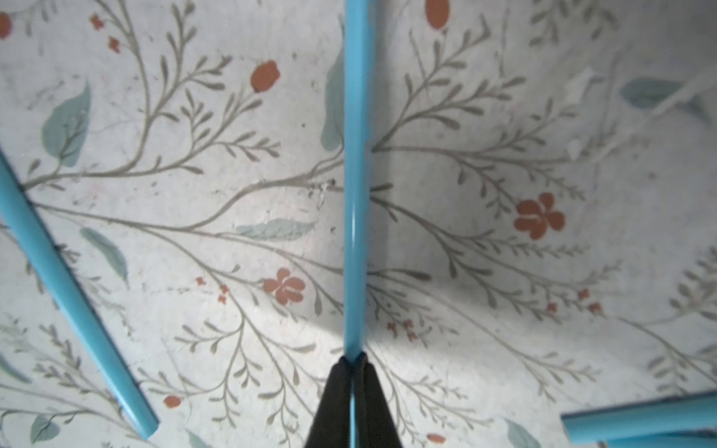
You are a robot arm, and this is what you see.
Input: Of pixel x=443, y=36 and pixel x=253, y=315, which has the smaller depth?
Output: That would be pixel x=443, y=36.
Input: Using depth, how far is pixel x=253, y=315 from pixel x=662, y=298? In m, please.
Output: About 0.142 m, straight-line.
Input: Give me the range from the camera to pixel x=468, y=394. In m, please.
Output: About 0.112 m.
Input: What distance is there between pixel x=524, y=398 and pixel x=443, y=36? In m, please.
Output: 0.124 m
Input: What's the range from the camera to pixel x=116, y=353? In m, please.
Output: Pixel x=116, y=353 sits about 0.126 m away.
